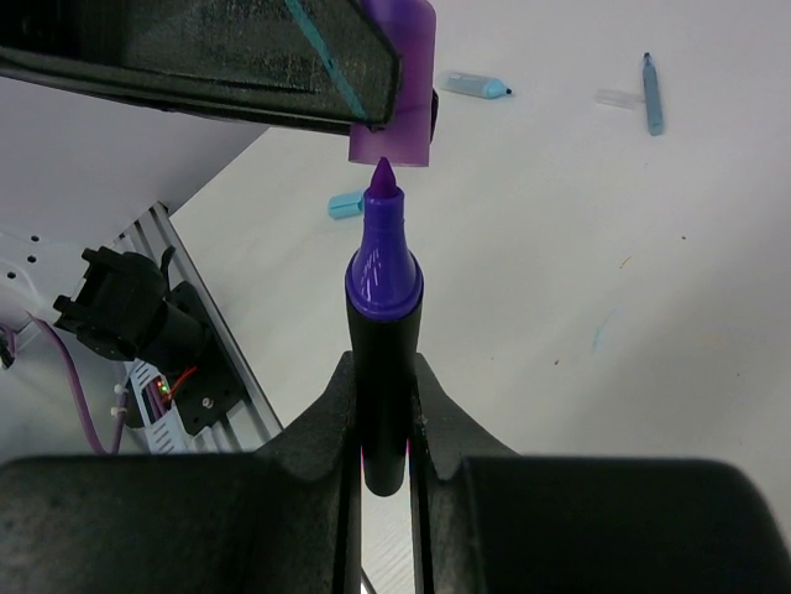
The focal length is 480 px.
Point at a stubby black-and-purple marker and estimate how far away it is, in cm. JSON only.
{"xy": [383, 275], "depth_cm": 9.6}
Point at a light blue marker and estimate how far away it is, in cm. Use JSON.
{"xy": [649, 71], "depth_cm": 44.9}
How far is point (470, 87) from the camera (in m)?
0.54
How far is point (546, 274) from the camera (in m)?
0.40
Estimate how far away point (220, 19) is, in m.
0.09
